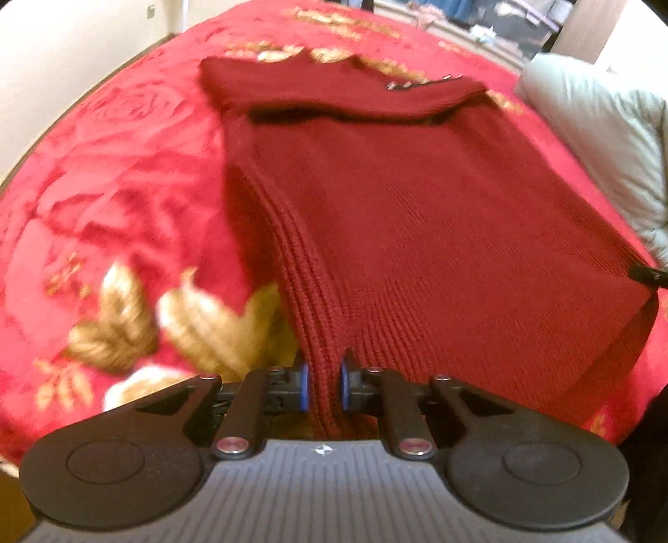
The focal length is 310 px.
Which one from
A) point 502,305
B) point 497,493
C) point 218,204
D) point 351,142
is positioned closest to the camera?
point 497,493

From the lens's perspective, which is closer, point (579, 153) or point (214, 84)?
point (214, 84)

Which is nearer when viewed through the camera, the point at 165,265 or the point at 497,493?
the point at 497,493

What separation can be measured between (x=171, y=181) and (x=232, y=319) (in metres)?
0.144

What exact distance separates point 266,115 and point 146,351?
0.868ft

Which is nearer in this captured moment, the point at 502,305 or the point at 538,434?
the point at 538,434

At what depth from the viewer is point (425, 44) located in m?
0.889

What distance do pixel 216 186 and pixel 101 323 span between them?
0.497 feet

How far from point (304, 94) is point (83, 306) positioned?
0.315m

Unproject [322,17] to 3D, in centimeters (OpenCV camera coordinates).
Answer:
(-0.8, -88.3, 77.6)

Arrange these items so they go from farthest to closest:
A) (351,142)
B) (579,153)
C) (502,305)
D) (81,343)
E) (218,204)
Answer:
(579,153) > (351,142) > (218,204) > (502,305) > (81,343)

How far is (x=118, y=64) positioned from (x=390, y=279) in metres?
1.882

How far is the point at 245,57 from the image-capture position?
442mm

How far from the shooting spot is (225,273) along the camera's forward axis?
218 millimetres

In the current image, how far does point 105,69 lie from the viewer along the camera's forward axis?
1018 mm

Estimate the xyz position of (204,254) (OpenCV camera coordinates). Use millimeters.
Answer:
(-90, -19, 220)

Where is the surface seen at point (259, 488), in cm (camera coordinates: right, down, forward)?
(-1.2, 3.9, 4.8)

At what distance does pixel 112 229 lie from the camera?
0.681 feet

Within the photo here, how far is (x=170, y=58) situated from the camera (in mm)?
404

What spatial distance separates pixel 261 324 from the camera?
209 millimetres

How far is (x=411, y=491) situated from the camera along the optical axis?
0.047 m

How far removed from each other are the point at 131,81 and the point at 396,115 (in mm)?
408

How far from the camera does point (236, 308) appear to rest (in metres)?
0.209
